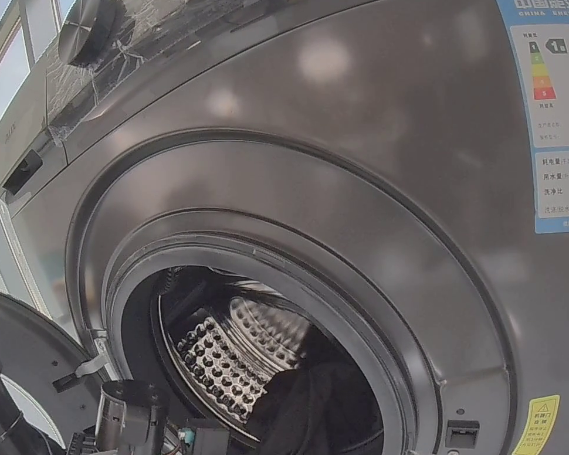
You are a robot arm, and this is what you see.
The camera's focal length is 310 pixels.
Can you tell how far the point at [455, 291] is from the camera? 143mm.
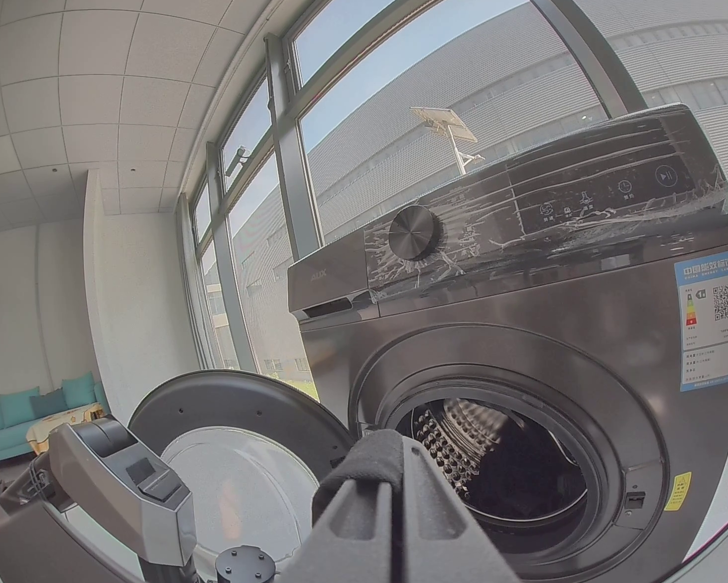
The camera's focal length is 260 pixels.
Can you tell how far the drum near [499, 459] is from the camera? 447mm.
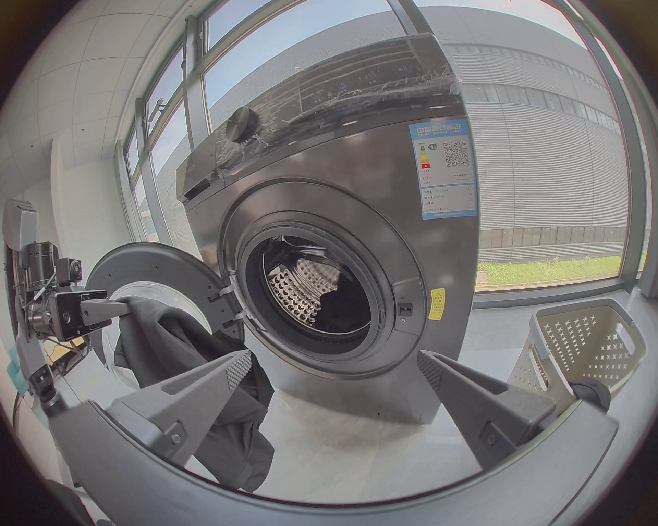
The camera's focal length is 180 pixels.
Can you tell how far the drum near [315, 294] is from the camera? 660mm.
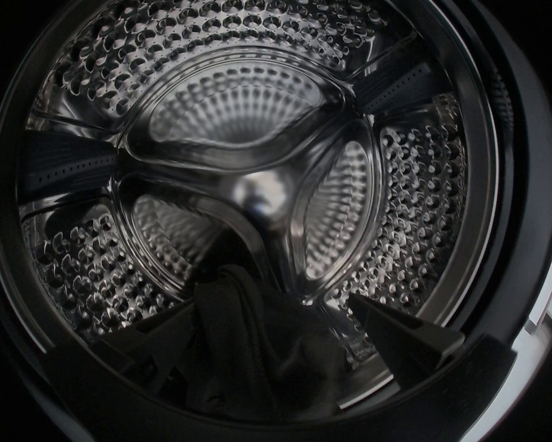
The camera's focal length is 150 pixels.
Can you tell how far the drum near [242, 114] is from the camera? 191mm.
